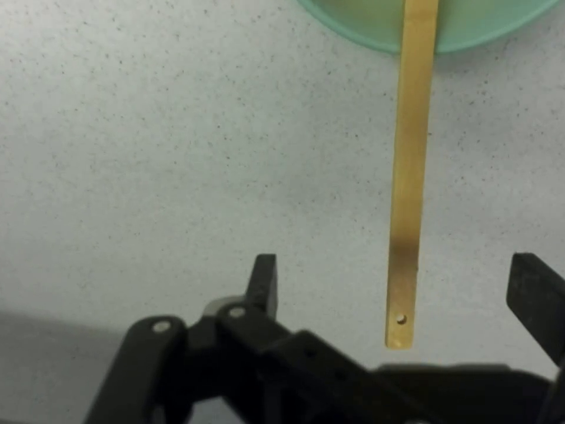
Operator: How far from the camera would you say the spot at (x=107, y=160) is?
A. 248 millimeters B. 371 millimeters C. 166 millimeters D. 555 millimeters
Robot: B
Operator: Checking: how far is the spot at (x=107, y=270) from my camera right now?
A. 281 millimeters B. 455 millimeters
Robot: B
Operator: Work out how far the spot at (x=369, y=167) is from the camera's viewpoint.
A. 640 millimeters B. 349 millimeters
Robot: B
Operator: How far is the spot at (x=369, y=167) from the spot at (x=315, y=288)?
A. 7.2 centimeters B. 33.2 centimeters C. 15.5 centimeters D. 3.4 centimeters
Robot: C
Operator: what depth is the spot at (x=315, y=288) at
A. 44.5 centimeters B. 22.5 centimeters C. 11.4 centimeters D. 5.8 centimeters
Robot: A
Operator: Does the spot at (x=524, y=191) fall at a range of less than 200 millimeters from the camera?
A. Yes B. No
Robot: B
